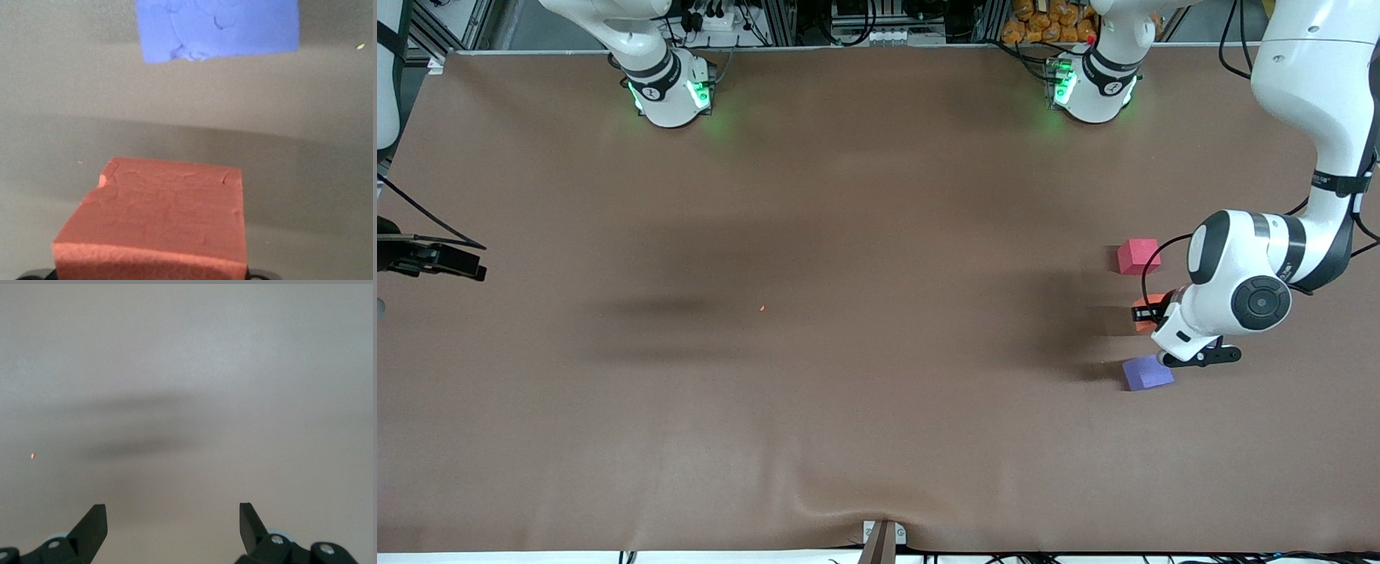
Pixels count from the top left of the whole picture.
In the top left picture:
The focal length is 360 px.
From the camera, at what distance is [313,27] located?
7.23 inches

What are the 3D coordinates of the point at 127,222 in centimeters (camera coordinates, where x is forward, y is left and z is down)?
(12.1, 2.0, 2.8)

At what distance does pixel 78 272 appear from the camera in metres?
0.116

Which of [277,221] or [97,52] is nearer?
[97,52]

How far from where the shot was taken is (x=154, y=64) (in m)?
0.206

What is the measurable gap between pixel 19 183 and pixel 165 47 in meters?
0.176

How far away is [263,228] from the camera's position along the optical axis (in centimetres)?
23.9

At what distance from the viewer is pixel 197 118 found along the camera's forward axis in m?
0.215

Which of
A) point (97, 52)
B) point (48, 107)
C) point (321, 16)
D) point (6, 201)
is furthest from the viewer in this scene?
point (6, 201)

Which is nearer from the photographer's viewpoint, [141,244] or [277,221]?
[141,244]

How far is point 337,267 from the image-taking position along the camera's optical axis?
0.792 feet

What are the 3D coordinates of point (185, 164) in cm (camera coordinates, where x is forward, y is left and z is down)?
(16.0, 0.1, 1.1)

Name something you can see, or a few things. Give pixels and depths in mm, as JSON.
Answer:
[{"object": "orange block", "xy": [155, 249], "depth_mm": 110}]

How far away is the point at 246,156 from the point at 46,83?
133mm

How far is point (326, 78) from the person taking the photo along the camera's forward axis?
0.193 metres

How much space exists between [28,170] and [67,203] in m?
0.035

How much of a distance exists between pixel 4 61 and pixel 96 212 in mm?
146

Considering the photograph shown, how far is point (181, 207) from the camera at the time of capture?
13.0 centimetres
